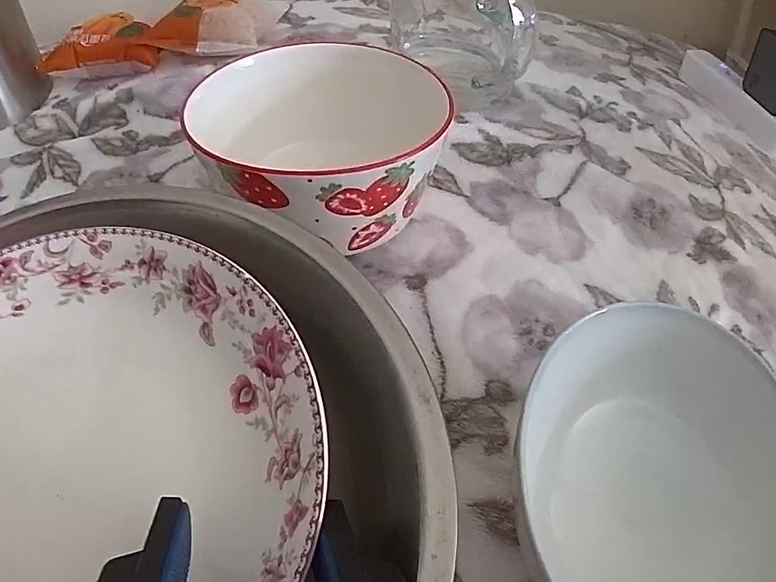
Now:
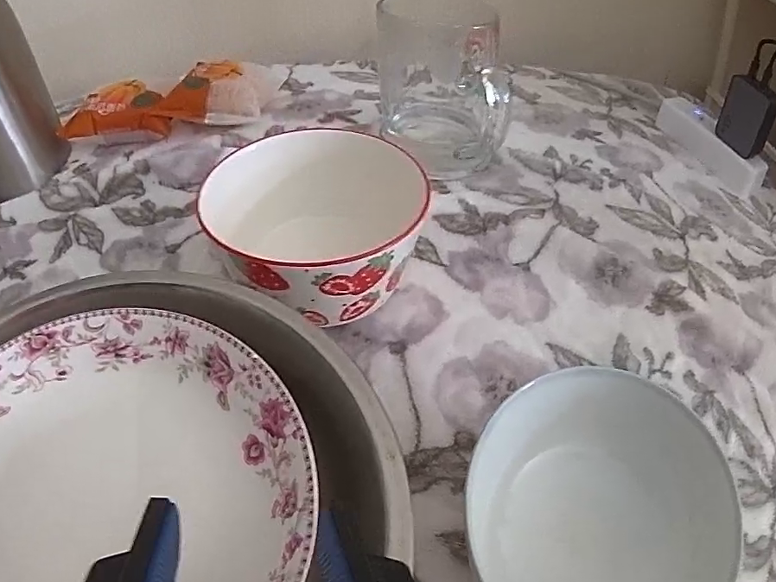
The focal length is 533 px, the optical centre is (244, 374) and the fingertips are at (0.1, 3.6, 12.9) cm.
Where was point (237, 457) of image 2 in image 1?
[223, 404]
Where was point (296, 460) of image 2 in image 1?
[299, 405]
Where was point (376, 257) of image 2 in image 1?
[393, 168]
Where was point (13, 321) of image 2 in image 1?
out of view
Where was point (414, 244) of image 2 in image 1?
[432, 170]
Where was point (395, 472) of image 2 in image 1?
[430, 420]
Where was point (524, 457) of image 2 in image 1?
[578, 408]
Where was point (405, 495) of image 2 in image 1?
[444, 448]
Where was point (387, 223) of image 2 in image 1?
[403, 136]
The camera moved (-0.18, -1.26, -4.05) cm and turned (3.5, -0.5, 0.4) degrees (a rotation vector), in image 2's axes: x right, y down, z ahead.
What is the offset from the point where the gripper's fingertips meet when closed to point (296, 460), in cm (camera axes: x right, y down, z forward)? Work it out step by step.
Match in image 1: (299, 405)
Lens distortion: small
With the camera's turn undone = (299, 405) rotated by (-3.5, 0.5, -0.4) degrees = (304, 437)
Parallax in y = 437 − 460 = -23 px
Pixels from centre = 437 − 374 = 63 px
Depth = (focal length × move down − pixels from centre × move ahead) ÷ parallax = (533 × (-1.26) − 63 × (-4.05)) ÷ (-23) = (-671.58 − (-255.15)) ÷ (-23) = -416.43 ÷ (-23) = 18.1 cm
Right of the camera = (x − centre x) × depth ÷ focal length = (296 − 244) × 18.1 ÷ 533 = 1.8 cm
Down from the camera = (y − centre y) × depth ÷ focal length = (460 − 374) × 18.1 ÷ 533 = 2.9 cm
Offset = (right, down, depth) − fingertips = (1.8, 2.9, 18.1) − (0.1, 3.6, 12.9) = (1.7, -0.7, 5.2) cm
If I closed now, would that point be between the fingertips? no
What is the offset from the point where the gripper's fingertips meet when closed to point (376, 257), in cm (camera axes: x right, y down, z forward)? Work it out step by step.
Match in image 1: (393, 168)
Lens distortion: too large to triangulate
Depth by eye ≈ 21.4 cm
Right of the camera ≈ 5.5 cm
Down from the camera ≈ -4.9 cm
Offset = (right, down, depth) − fingertips = (5.5, -4.9, 21.4) − (0.1, 3.6, 12.9) = (5.4, -8.5, 8.5) cm
If I closed now, would that point be between the fingertips? no
